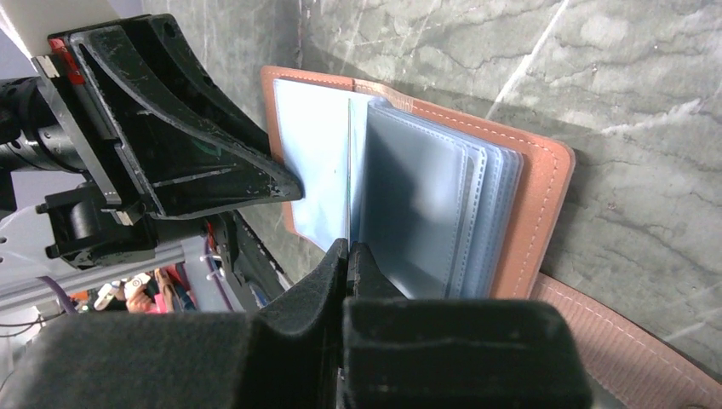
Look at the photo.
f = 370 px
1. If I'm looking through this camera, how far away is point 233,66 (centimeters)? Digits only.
29.3
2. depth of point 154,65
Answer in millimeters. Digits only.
200
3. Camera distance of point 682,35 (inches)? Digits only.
3.0
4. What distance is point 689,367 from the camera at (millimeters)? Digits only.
88
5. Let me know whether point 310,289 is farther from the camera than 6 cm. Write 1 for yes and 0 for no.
1
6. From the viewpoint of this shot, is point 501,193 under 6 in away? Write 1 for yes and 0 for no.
1
